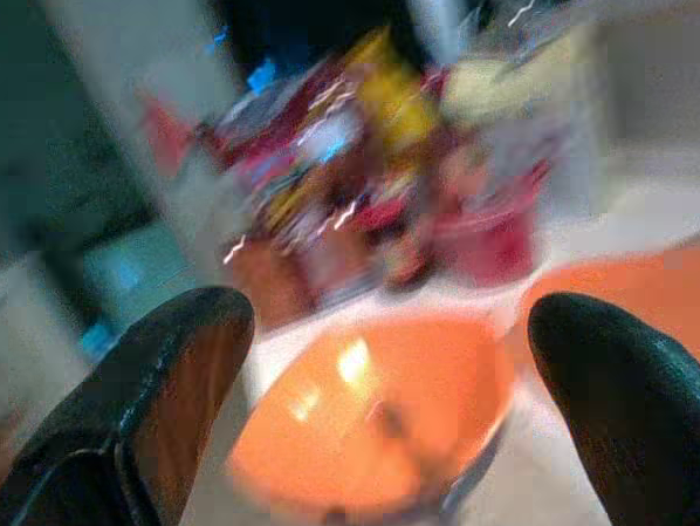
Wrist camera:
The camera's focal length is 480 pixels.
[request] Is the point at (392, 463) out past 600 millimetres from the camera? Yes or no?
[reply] no
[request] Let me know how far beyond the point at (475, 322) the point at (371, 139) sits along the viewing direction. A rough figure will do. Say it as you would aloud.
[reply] two hundred ten millimetres
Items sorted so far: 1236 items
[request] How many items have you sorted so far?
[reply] I have sorted 1236 items so far.
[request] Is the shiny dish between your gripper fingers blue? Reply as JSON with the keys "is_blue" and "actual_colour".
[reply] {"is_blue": false, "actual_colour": "orange"}
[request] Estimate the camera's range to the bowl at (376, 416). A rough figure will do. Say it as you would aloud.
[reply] three hundred seventy-seven millimetres
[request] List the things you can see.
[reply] I can see two dark gripper fingers, two orange dishes, a reddish-pink container and a blurry pile of colourful items on a pale surface.
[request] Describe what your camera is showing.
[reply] It is a motion-blurred view past two dark gripper fingers of a pale surface with shiny orange dishes in front and a jumble of colourful items behind them.
